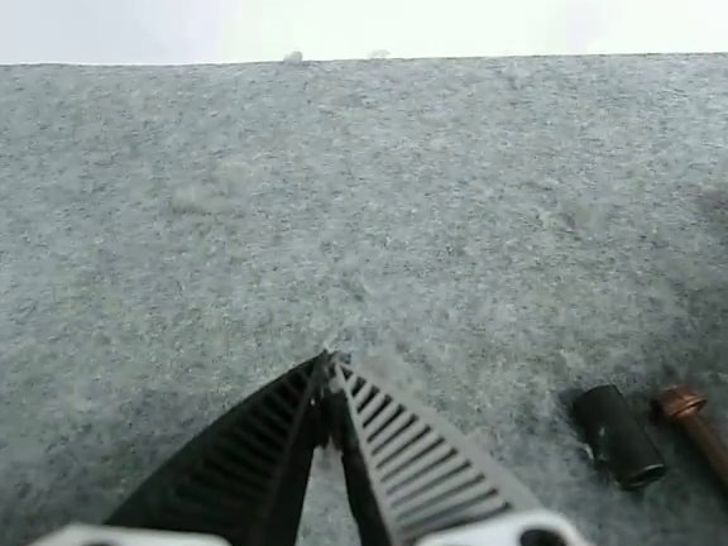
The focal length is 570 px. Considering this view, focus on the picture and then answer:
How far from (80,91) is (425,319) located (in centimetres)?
28.8

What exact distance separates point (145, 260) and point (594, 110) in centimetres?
27.9

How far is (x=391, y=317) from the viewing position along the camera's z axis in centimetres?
24.2

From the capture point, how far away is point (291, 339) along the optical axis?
0.234 m

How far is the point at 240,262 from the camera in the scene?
26.7 cm

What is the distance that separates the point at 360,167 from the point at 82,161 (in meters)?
0.158

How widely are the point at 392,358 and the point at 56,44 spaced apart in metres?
0.345

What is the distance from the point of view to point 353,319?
24.2cm

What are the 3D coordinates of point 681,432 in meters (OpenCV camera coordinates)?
(0.113, 0.057, 0.203)

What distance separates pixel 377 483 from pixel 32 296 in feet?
0.728

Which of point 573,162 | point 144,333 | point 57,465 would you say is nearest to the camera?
point 57,465

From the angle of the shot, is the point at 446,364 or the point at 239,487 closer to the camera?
the point at 239,487

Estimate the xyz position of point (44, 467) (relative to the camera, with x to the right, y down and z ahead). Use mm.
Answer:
(-111, 67, 197)

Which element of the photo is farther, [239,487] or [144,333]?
[144,333]

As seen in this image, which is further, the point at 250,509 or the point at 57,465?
the point at 57,465

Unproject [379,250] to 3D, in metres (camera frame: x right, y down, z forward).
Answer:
(0.008, -0.011, 0.271)

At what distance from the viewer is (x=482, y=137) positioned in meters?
0.338

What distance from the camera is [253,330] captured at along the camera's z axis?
0.779ft

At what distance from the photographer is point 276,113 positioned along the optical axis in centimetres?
35.8

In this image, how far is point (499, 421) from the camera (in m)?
0.207

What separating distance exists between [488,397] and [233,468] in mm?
142

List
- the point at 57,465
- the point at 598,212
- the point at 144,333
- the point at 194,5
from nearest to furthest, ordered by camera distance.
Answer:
the point at 57,465 → the point at 144,333 → the point at 598,212 → the point at 194,5

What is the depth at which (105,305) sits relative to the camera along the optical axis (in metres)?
0.249
